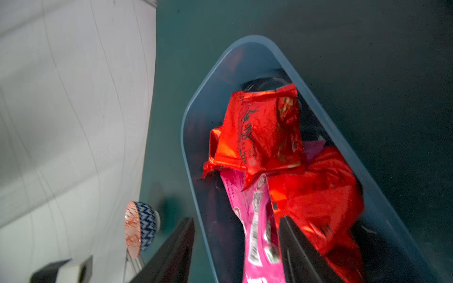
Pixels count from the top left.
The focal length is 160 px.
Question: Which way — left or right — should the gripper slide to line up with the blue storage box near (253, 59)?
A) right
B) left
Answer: A) right

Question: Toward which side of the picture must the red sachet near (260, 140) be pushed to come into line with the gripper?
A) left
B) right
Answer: A) left

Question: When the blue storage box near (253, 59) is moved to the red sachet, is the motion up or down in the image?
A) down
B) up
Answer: A) down

